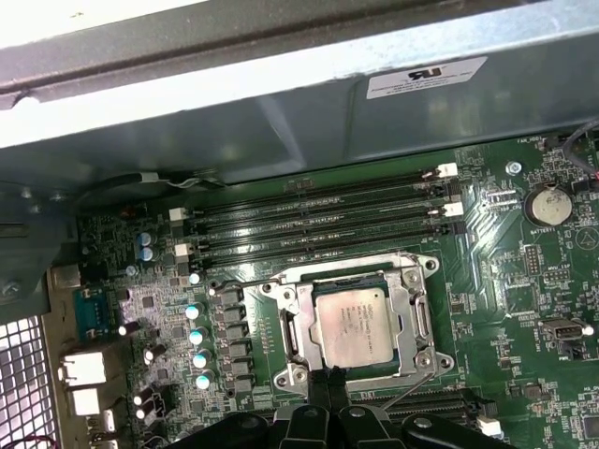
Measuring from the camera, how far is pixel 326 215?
21.2cm

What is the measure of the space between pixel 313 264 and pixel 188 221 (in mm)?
75

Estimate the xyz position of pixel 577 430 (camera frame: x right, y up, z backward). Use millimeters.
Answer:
(152, -109, -200)

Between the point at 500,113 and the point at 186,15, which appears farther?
the point at 500,113

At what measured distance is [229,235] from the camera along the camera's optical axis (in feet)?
0.719

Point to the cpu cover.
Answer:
[409,313]

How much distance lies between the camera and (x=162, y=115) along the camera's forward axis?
2.80 inches

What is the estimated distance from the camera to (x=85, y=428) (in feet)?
0.693

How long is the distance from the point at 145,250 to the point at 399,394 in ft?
0.555

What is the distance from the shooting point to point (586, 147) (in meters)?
0.197

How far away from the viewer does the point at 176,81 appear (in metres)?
0.069

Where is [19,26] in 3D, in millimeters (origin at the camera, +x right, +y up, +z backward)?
(-197, 144, -259)

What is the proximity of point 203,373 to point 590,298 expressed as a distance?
0.723 feet

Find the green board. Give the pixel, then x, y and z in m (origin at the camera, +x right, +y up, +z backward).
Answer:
(523, 271), at (0.124, -0.023, -0.202)

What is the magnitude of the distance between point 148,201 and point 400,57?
195 millimetres

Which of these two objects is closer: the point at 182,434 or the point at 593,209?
the point at 593,209

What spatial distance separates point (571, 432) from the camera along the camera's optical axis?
200 mm

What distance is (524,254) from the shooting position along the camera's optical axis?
7.96 inches

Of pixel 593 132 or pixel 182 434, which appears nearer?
pixel 593 132
